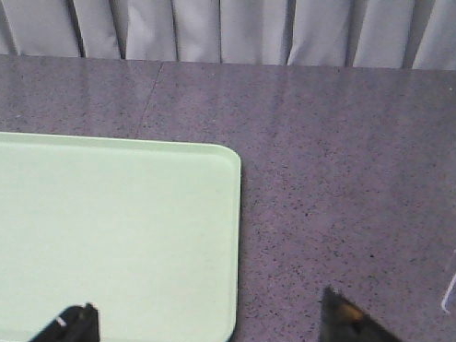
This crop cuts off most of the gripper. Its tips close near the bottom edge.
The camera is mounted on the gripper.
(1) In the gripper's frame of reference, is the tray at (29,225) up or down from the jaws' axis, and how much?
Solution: 8.3 cm down.
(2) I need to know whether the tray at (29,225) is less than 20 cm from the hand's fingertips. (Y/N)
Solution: N.
